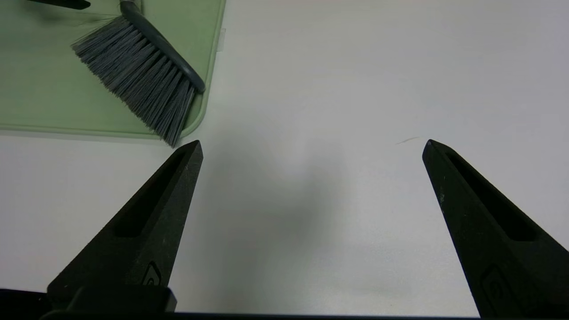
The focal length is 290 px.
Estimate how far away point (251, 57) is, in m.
0.31
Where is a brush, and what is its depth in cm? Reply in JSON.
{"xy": [125, 51], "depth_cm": 26.3}
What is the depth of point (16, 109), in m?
0.30
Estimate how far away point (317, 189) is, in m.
0.27
